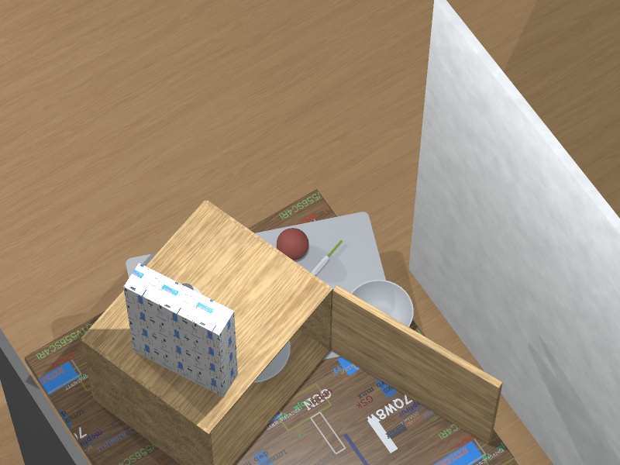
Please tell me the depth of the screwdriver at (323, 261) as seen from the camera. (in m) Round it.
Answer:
4.9
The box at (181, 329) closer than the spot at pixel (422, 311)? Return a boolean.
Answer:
True
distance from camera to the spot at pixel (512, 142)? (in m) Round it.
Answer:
4.6
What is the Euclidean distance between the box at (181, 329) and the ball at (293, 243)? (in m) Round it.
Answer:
0.6
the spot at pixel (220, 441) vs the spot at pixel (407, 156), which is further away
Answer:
spot at pixel (407, 156)
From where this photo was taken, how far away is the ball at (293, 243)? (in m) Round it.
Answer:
4.8
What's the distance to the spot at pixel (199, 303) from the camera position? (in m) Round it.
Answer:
4.2
